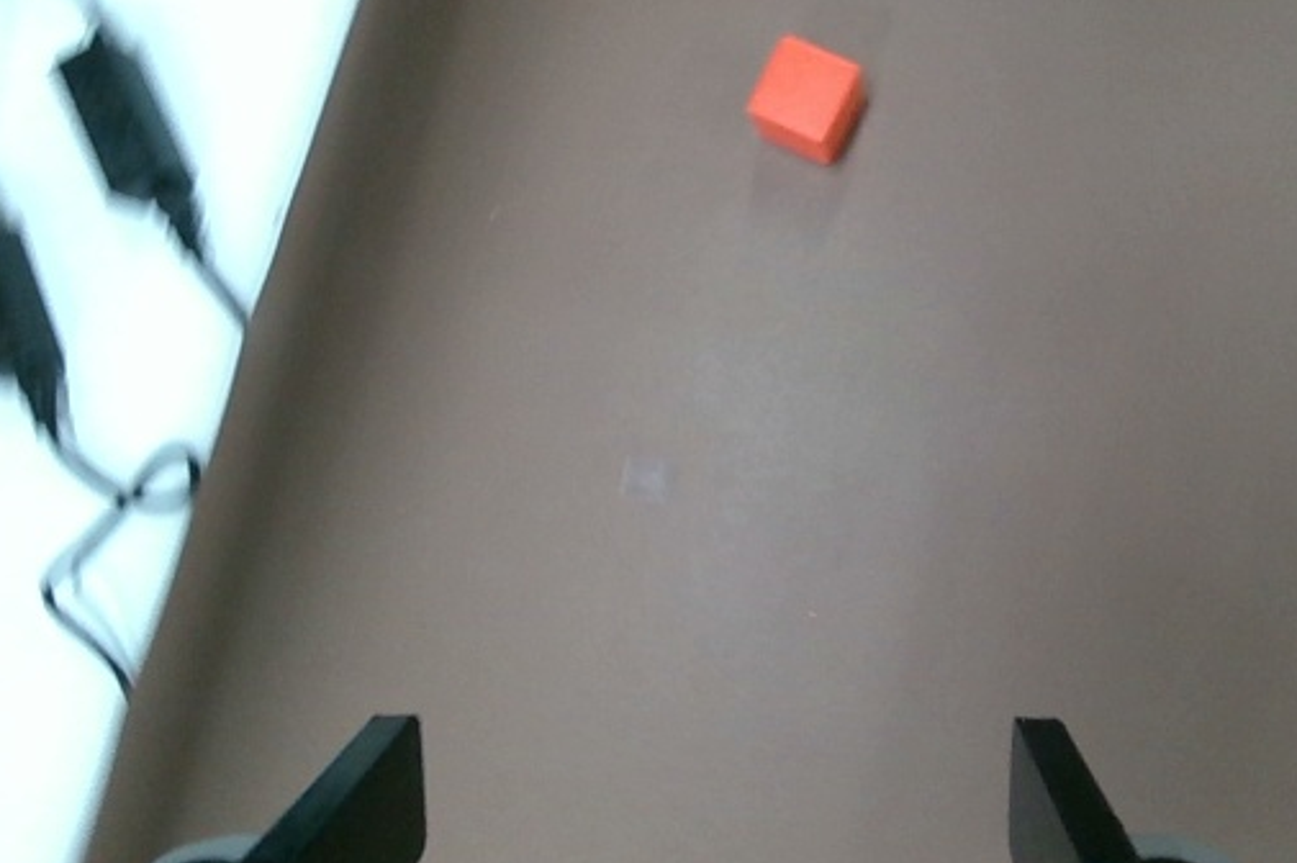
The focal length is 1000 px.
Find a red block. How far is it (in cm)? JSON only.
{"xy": [807, 101], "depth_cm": 58.2}
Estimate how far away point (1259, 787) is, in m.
0.552
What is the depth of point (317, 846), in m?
0.115
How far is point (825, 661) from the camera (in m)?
0.587
